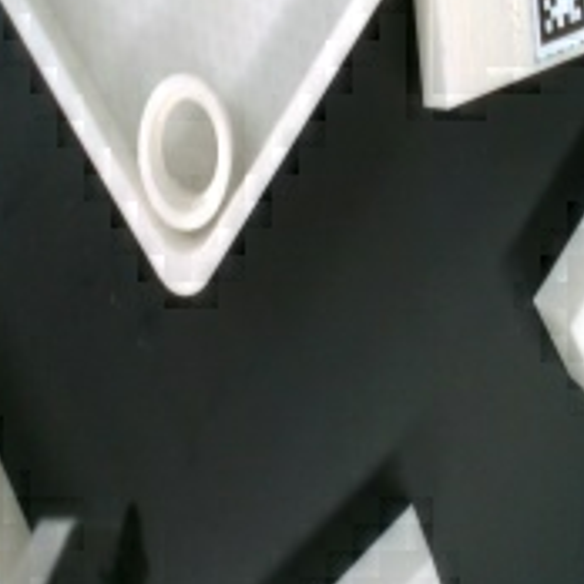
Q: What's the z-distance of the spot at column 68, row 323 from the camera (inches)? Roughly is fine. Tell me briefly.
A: 9in, roughly.
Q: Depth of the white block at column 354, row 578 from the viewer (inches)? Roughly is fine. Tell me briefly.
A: It's about 10in away.
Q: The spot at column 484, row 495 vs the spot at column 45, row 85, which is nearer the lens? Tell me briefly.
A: It's the spot at column 45, row 85.
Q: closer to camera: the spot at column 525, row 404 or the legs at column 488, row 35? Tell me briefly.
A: The legs at column 488, row 35 is closer.
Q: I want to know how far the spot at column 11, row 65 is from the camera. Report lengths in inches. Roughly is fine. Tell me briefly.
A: 9in.
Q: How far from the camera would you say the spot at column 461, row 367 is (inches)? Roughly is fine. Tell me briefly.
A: The spot at column 461, row 367 sits about 10in away.
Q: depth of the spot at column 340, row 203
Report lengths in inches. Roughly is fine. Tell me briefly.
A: Estimated at 9in.
